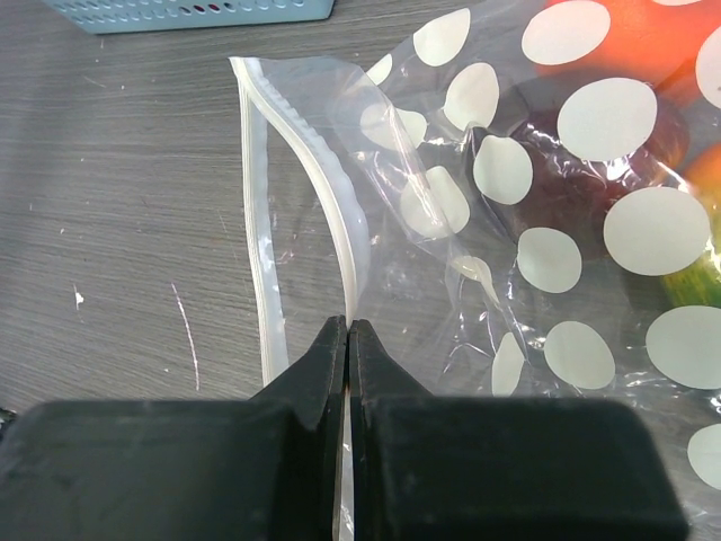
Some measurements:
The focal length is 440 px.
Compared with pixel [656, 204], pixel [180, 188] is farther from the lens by 184 mm.
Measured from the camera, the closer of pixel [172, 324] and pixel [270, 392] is pixel [270, 392].
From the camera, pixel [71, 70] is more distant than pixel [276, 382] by 331 mm.
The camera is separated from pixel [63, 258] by 367 mm.
